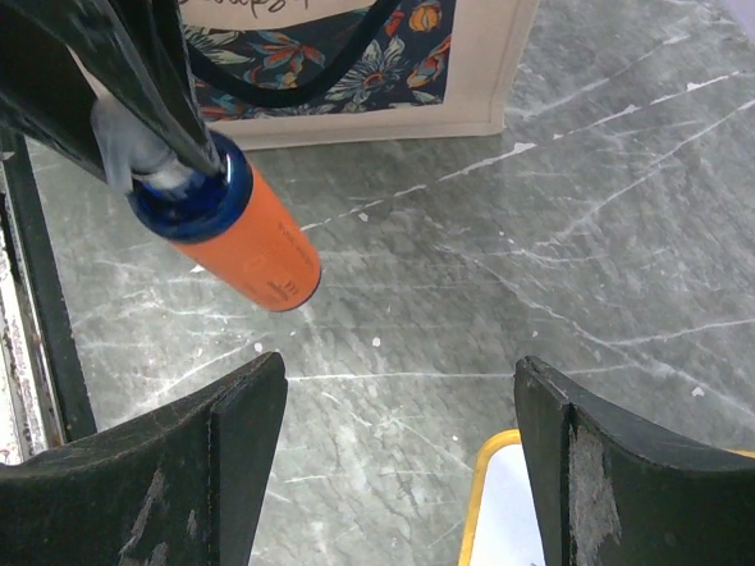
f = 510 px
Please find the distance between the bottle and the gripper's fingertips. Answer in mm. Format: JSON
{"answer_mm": 124}
